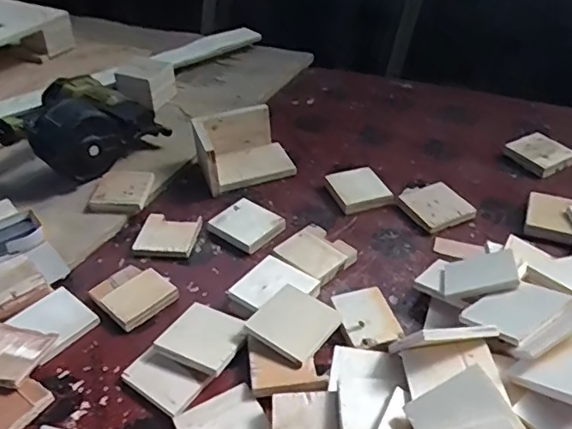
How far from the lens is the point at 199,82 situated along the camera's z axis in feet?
4.080

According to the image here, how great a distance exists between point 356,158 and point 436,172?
0.142 m

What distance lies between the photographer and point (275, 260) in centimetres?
77.0

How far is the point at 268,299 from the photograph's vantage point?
2.396 feet

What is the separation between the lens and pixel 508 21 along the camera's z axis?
217.9cm

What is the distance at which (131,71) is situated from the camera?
1099 millimetres

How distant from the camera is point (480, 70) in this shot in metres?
2.280

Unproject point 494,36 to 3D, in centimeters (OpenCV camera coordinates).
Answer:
(81.8, -69.9, 221.4)

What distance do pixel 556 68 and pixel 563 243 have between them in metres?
1.632

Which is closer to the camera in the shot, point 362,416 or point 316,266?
point 362,416

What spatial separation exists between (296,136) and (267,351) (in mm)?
511

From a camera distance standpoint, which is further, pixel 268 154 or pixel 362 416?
pixel 268 154

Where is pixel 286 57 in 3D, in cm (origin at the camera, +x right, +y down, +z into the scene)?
(0.2, -36.7, 132.2)

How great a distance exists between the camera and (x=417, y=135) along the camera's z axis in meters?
1.101

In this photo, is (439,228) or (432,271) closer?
(432,271)

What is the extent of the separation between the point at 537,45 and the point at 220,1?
1274 millimetres

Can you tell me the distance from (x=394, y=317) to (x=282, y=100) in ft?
2.046

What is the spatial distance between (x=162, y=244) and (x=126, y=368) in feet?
0.706

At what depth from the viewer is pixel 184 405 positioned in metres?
0.624

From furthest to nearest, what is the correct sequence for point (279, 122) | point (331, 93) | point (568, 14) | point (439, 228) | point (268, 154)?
point (568, 14), point (331, 93), point (279, 122), point (268, 154), point (439, 228)

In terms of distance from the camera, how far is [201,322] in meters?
0.693

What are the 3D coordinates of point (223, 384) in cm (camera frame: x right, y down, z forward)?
(-7.2, 19.5, 64.4)

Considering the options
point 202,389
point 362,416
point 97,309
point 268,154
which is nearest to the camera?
point 362,416
